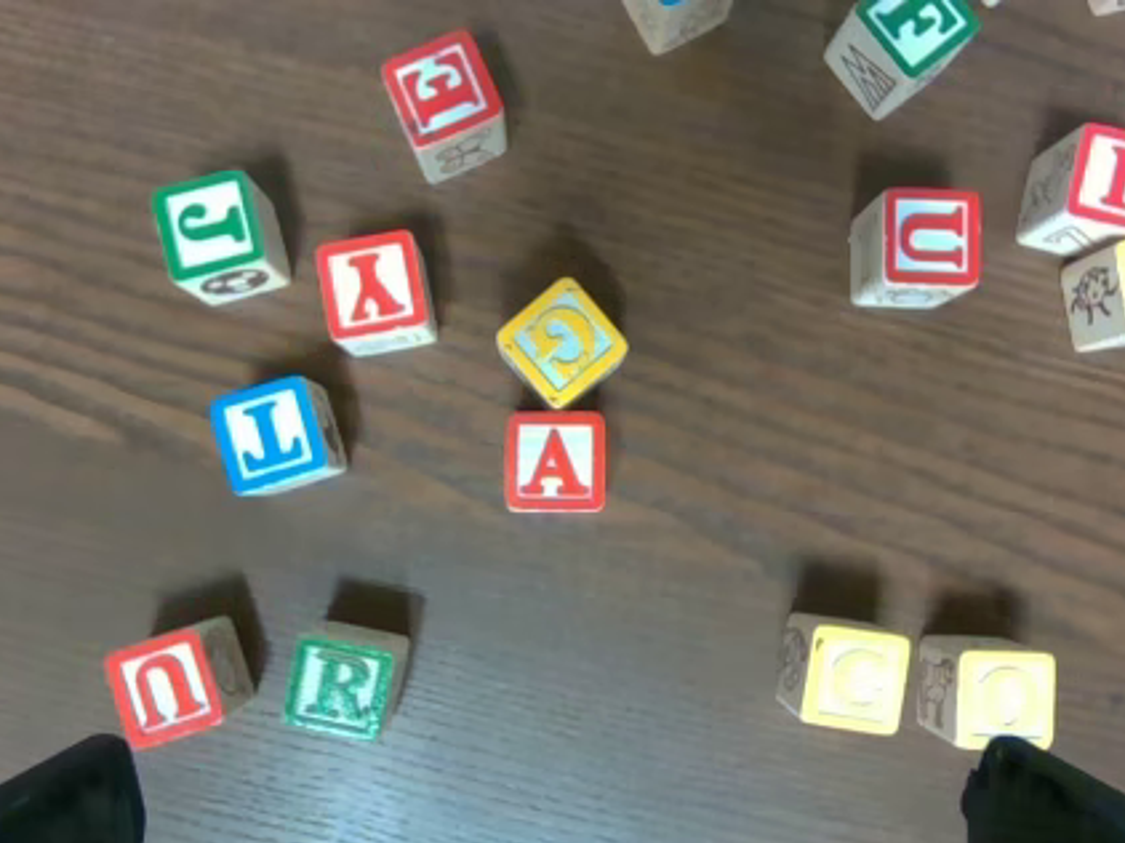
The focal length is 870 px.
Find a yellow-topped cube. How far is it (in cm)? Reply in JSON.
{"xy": [561, 342], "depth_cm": 26.3}
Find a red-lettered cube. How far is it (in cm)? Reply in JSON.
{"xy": [377, 308], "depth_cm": 26.3}
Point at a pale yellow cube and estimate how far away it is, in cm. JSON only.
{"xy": [987, 678], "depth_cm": 26.1}
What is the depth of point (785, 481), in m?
0.292
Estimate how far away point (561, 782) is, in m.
0.290
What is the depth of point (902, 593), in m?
0.292
